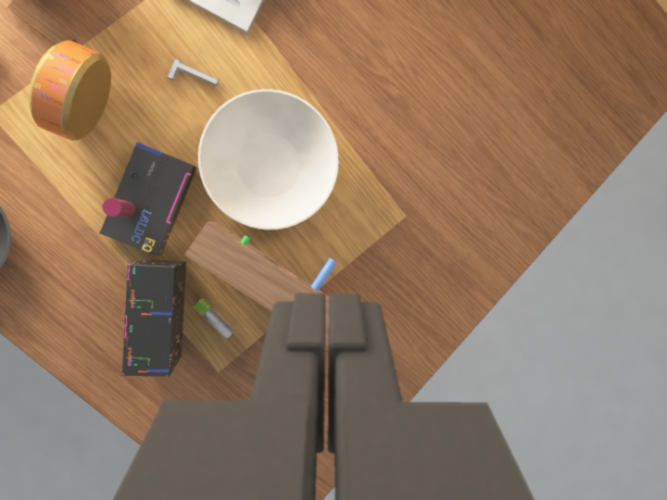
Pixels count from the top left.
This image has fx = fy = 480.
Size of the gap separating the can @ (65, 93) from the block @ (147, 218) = 4.5 centimetres
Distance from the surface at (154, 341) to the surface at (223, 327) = 8.2 centimetres
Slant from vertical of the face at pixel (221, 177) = 51 deg
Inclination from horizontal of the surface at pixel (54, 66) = 13 deg
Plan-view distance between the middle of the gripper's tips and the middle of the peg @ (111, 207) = 15.0 centimetres
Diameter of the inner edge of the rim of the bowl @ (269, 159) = 13.3 centimetres
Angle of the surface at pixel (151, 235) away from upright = 90 deg
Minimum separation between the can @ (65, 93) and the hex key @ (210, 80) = 5.3 centimetres
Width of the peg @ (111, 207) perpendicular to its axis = 1.6 centimetres
